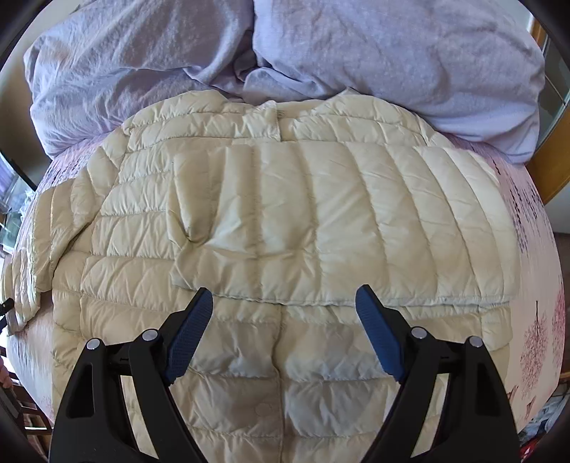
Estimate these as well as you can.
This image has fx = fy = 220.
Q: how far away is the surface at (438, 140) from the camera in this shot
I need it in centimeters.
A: That's 23.1 cm.
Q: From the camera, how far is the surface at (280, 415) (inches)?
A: Looks like 4.2 in.
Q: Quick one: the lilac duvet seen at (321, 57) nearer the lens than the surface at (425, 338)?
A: no
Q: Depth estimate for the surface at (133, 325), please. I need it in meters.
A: It's 0.127 m away.
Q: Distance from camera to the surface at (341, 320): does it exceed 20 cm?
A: no
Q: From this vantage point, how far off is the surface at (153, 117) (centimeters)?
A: It's about 22.4 cm away.
